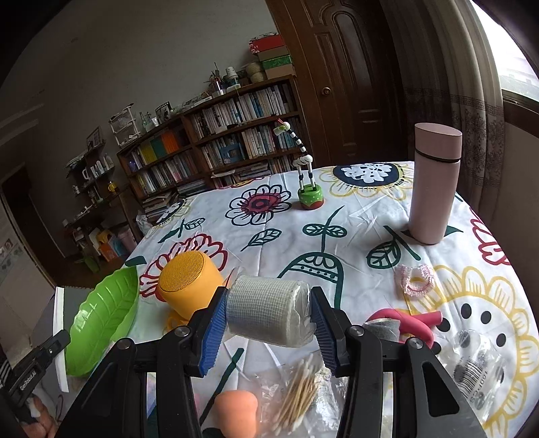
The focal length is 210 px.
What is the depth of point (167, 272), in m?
0.212
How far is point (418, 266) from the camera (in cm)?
21.0
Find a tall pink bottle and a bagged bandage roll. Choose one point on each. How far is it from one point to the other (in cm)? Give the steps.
Tall pink bottle: at (423, 225), depth: about 22.6 cm
Bagged bandage roll: at (270, 311), depth: about 9.7 cm
Offset across the image: about 21.4 cm
Depth offset = 22.6 - 9.7 = 12.9 cm
Distance = sqrt(offset across the image^2 + depth offset^2) = sqrt(21.4^2 + 12.9^2) = 25.0 cm
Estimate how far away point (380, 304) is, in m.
0.198
